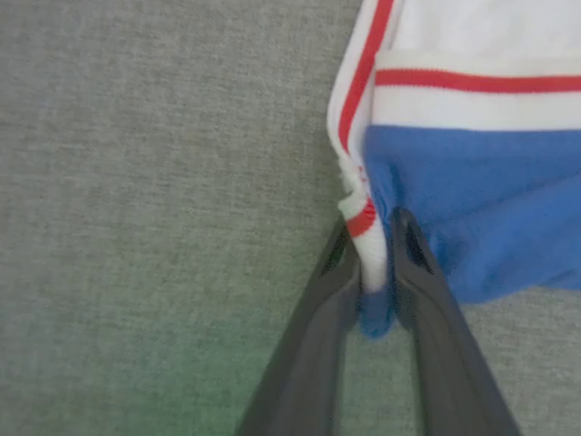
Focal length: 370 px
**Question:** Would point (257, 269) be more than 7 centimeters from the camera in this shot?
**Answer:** yes

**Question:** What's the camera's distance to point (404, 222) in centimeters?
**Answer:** 9.2 centimeters

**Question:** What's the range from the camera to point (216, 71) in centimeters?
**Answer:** 10.3 centimeters

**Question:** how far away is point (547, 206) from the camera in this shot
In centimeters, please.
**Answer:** 9.3 centimeters

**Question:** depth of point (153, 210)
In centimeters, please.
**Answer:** 10.4 centimeters

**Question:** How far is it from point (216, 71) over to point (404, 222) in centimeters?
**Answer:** 6.5 centimeters

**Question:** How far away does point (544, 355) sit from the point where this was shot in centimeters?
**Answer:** 8.9 centimeters

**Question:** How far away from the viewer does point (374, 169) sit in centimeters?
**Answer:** 10.1 centimeters

